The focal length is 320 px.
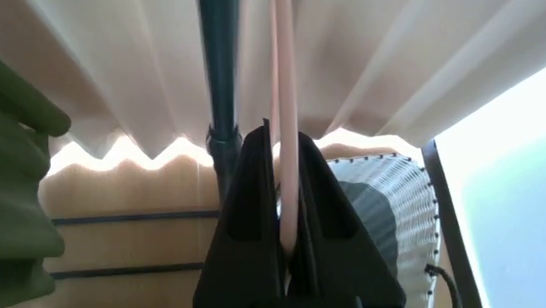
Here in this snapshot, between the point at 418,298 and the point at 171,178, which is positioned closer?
the point at 418,298

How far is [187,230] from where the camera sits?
93.6 cm

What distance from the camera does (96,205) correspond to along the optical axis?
2.974ft

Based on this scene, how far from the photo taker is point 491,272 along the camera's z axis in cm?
87.9

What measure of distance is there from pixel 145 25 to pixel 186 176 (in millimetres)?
584

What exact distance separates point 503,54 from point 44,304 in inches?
49.62

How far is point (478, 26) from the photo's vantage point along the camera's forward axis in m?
0.634

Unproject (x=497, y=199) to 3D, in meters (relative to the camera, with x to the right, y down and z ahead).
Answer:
(0.569, 0.115, 0.856)

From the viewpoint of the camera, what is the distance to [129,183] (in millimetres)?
938

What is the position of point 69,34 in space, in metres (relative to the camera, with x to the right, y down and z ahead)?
(-0.284, -0.167, 0.435)

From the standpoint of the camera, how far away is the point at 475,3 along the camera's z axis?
0.575 m

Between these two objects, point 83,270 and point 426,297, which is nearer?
point 426,297

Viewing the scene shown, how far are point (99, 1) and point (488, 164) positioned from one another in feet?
3.077

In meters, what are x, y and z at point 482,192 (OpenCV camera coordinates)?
(0.558, 0.102, 0.897)

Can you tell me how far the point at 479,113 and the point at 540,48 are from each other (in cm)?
24.5

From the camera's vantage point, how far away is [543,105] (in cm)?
73.6

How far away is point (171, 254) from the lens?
2.994 feet

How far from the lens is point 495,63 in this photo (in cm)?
74.9

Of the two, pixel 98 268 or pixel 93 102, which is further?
pixel 98 268

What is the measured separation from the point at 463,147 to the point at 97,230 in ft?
3.485

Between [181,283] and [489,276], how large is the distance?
828mm
